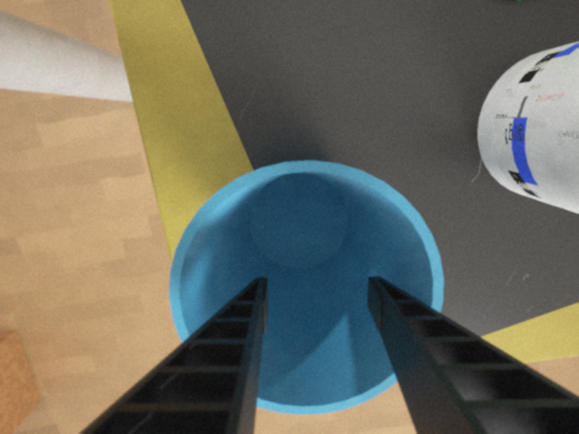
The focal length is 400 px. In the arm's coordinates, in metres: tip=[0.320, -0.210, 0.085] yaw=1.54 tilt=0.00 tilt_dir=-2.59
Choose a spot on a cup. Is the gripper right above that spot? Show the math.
Cup: at (307, 276)
Going straight down, the gripper lands at: (308, 236)
Error right in the picture ≈ -0.001 m
Error up in the picture ≈ -0.018 m
Picture right, in the arm's axes = (cos(yaw), sin(yaw)) = (cos(1.54), sin(1.54)) = (0.031, 1.000)
Picture up, in the arm's axes = (-sin(yaw), cos(yaw)) = (-1.000, 0.031)
Move = error right · picture right + error up · picture up = -0.001 · (0.031, 1.000) + (-0.018) · (-1.000, 0.031) = (0.018, -0.002) m
Goal = tip + move = (0.320, -0.210) + (0.018, -0.002) = (0.338, -0.212) m
Distance to move = √(0.018² + (-0.002)²) = 0.018 m
Lined up (within 0.02 m)? 0.018 < 0.02, so yes
